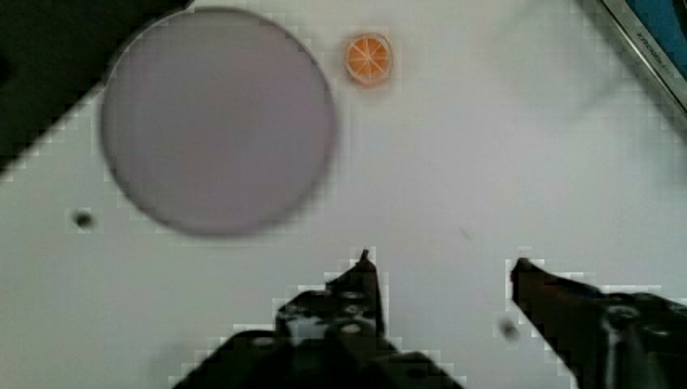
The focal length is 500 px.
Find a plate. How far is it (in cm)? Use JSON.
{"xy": [217, 122], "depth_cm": 52.4}
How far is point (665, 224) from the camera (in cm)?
55.3
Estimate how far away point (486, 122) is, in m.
0.550
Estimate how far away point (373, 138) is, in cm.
54.4
